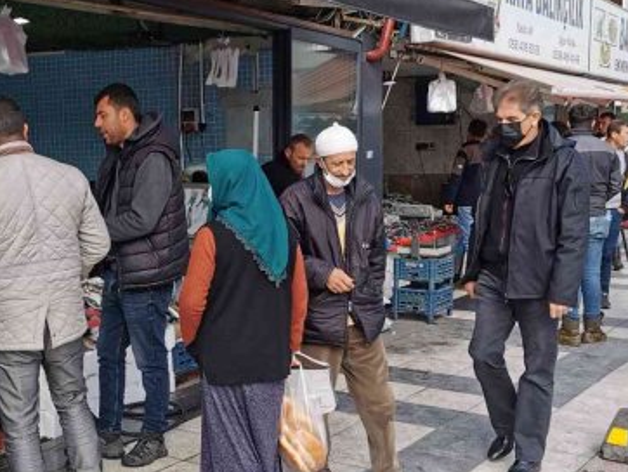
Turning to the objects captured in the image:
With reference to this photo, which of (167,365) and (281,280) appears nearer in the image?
(281,280)

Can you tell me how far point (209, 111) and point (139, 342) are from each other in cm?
456

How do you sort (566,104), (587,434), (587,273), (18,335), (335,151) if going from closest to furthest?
(18,335)
(335,151)
(587,434)
(587,273)
(566,104)

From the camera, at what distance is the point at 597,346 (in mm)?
8817

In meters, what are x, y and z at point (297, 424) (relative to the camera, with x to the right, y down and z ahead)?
(-0.08, 0.88, 4.59)

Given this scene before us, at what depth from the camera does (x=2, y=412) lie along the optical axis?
13.3 ft

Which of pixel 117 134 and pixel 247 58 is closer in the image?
pixel 117 134

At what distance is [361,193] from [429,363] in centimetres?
348

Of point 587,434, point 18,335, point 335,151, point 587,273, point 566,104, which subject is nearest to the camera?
point 18,335

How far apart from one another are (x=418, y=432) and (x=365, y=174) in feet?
11.4

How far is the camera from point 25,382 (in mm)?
4045

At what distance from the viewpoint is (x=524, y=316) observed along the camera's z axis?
529cm

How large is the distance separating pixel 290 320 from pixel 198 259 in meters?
0.53

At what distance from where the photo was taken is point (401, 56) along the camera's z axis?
9.75 meters

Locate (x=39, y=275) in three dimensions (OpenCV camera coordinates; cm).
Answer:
(-114, 16, 401)

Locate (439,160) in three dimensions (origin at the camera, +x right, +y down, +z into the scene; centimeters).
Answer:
(191, -115, 1573)

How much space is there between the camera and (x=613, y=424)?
5840 mm

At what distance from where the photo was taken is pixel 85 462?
4.32 meters

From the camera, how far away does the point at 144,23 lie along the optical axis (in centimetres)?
800

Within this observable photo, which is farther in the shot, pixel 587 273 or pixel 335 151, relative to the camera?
pixel 587 273

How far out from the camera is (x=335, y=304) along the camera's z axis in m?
4.74

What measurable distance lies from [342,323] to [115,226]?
1.28m

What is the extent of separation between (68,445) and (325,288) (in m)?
1.39
